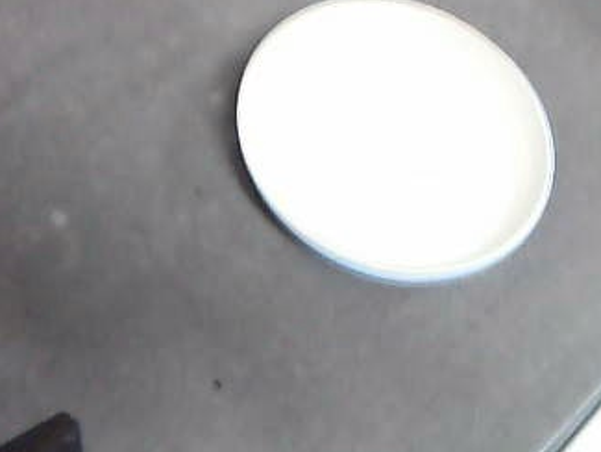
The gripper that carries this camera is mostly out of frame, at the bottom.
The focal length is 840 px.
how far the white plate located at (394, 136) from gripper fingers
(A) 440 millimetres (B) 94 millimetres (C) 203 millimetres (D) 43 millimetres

A

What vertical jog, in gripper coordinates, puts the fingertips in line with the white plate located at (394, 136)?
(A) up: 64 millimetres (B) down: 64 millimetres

B

